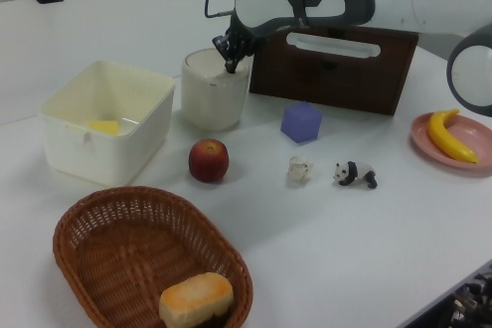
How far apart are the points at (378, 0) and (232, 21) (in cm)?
39.2
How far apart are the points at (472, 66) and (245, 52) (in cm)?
59.5
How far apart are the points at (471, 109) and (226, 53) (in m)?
0.58
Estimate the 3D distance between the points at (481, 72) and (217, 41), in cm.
59.5
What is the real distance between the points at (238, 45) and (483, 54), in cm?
58.7
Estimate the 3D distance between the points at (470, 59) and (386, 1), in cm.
17.0
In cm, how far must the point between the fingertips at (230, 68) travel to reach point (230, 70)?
1.4
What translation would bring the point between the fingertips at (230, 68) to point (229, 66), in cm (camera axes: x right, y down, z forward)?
-0.3, -0.2, -2.1
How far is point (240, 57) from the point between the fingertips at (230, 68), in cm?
4.7
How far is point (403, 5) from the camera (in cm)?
78.0
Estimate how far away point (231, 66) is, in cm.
123.9
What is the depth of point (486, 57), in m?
0.64
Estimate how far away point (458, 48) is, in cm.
68.3
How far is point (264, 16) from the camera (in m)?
0.92
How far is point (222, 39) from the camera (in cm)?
116.2
